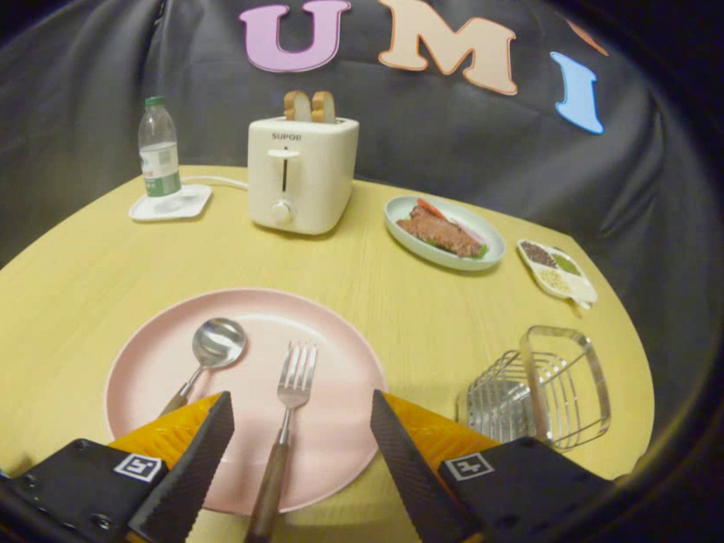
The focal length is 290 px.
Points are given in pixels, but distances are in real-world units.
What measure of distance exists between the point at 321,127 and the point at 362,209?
0.211 m

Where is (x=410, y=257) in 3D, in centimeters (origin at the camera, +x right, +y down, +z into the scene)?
(6.8, -2.3, 39.1)

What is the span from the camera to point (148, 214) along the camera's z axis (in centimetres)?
36.4

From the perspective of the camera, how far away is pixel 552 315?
0.343 m

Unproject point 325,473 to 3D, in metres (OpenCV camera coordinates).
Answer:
(-0.016, 0.148, 0.139)

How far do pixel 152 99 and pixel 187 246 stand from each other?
0.922ft

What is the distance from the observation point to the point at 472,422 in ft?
0.588

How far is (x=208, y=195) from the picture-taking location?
0.437m

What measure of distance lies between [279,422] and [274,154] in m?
0.310

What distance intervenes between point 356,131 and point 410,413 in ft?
1.415

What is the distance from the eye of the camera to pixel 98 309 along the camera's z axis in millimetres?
206

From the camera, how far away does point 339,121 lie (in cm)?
40.5

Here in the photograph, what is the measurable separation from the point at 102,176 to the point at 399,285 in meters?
0.855

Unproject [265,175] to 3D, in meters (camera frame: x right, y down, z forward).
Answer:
(-0.115, -0.140, 0.326)

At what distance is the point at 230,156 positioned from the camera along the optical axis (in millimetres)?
682

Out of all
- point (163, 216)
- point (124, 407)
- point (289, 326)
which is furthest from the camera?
point (163, 216)

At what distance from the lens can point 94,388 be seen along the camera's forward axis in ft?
0.459

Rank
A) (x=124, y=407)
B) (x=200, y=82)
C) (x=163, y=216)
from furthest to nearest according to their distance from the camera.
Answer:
1. (x=200, y=82)
2. (x=163, y=216)
3. (x=124, y=407)

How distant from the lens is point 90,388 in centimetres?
13.8

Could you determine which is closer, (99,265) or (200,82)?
(99,265)

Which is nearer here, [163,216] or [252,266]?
[252,266]

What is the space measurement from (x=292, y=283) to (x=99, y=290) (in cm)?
23.7

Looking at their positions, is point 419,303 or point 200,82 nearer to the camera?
point 419,303
